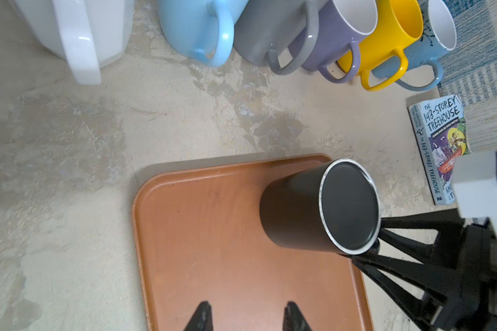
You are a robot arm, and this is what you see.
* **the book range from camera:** 466 millimeters.
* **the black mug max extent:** 121 millimeters.
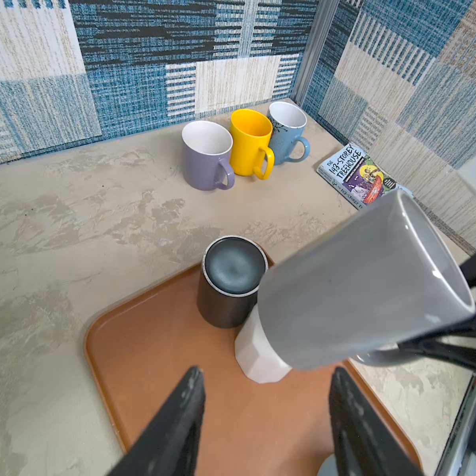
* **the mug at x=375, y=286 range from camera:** 140 millimeters.
